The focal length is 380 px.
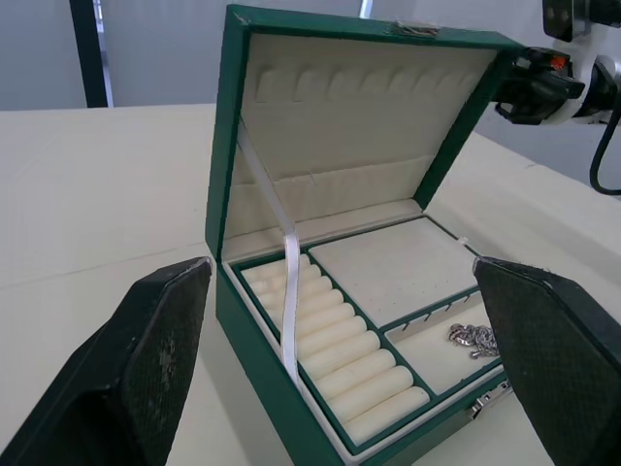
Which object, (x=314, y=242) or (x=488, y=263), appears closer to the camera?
(x=488, y=263)

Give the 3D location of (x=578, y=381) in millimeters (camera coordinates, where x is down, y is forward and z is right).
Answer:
(25, 64, 46)

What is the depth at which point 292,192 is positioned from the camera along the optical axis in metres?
0.307

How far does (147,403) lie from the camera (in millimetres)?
63

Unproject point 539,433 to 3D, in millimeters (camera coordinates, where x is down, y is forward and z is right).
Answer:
(39, 74, 45)

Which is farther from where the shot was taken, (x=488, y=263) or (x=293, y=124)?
(x=293, y=124)

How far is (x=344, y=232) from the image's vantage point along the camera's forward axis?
0.341 metres

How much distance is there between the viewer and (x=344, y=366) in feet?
0.759

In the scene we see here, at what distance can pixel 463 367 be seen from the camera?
0.260 metres

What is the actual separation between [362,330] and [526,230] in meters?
0.372

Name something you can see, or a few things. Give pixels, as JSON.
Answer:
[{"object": "white ribbon stay", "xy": [288, 282]}]

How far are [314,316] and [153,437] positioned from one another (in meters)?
0.198

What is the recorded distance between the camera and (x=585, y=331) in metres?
0.062

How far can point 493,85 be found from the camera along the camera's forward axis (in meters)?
0.302

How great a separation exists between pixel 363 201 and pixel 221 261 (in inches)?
5.90

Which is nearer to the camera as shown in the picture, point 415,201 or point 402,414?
point 402,414

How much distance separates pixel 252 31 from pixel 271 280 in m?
0.166

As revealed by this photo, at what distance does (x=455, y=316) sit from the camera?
0.978 ft
